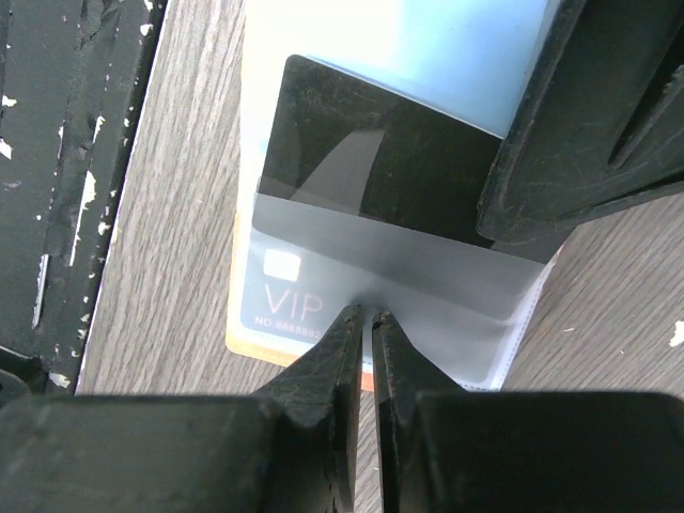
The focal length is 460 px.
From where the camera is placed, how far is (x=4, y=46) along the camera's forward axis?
14.5 centimetres

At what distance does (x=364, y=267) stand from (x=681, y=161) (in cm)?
8.7

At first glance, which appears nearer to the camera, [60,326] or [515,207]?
[515,207]

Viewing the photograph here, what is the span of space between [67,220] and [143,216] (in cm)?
2.9

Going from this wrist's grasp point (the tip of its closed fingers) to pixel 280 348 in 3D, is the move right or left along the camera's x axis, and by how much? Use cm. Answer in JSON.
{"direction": "left", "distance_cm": 3.0}

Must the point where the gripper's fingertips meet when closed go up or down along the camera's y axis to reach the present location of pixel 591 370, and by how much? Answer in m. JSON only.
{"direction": "down", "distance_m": 0.022}

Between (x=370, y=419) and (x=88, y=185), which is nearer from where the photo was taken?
(x=88, y=185)

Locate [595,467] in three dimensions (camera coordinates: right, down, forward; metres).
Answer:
(0.017, 0.014, 0.030)

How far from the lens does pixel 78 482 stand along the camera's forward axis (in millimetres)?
32

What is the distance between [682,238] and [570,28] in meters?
0.10

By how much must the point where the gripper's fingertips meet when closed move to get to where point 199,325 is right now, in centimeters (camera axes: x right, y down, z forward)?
(-6.2, 0.7, 3.3)

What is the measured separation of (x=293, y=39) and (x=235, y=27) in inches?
0.68

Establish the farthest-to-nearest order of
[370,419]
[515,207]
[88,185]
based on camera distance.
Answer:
[370,419] > [88,185] > [515,207]

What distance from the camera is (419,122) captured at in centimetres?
12.7

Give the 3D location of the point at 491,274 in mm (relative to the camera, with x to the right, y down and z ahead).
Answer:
(46, 5, 139)

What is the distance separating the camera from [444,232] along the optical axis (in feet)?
0.45

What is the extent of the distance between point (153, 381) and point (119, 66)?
124 millimetres

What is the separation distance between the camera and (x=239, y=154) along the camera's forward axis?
147 mm

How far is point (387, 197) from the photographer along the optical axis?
0.445ft

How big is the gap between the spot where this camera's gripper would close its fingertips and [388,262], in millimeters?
20

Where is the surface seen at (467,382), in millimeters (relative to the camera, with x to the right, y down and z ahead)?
(43, 43, 155)

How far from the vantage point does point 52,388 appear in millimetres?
210

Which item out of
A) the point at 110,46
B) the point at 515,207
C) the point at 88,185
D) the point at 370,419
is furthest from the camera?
the point at 370,419

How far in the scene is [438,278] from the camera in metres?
0.14

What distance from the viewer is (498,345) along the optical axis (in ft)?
0.48

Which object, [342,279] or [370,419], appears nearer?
[342,279]

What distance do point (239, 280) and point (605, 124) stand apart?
0.12 m
